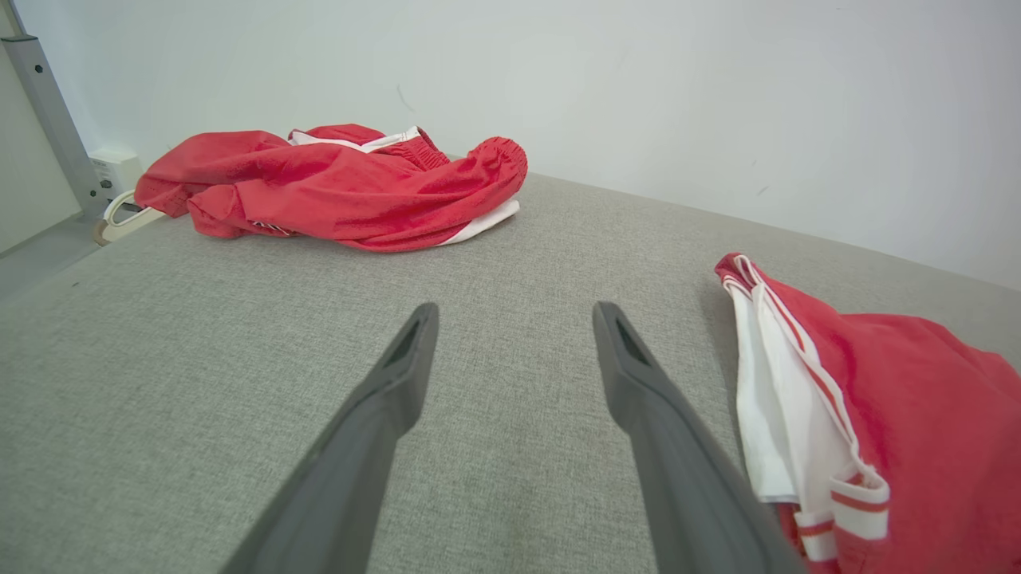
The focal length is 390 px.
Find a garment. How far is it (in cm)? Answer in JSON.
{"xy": [348, 186], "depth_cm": 24.7}
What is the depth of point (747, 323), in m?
0.204
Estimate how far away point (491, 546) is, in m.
0.140
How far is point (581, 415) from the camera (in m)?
0.179
